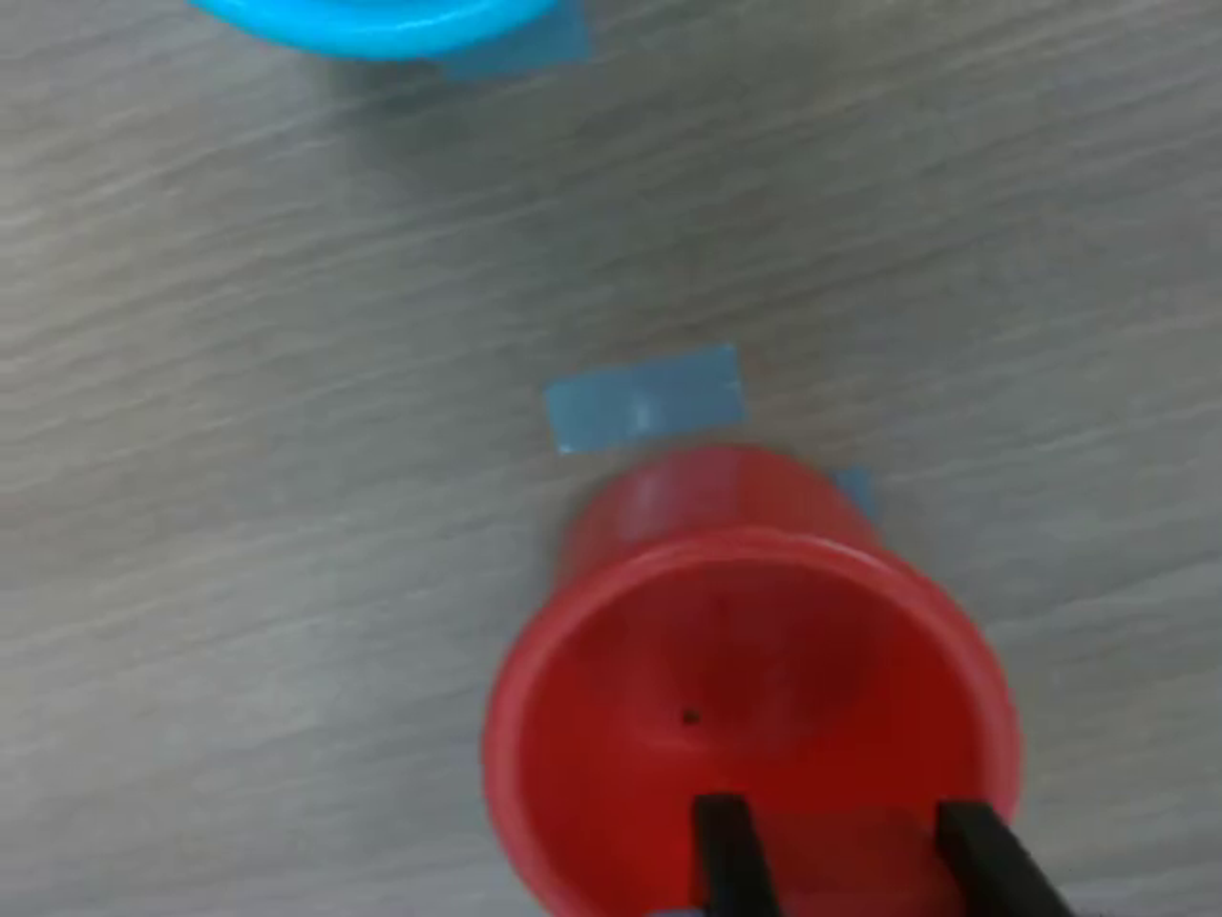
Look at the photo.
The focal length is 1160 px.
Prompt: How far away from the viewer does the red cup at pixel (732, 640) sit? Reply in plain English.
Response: The depth is 27.0 centimeters.

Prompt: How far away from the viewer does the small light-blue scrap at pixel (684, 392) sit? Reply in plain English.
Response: The depth is 26.2 centimeters.

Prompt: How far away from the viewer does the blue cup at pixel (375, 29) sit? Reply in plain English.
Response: The depth is 16.9 centimeters.

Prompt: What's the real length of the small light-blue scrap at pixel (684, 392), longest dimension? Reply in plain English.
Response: I'd say 4.4 centimeters.

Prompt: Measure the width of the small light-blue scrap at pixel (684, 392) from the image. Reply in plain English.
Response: Something like 1.8 centimeters.

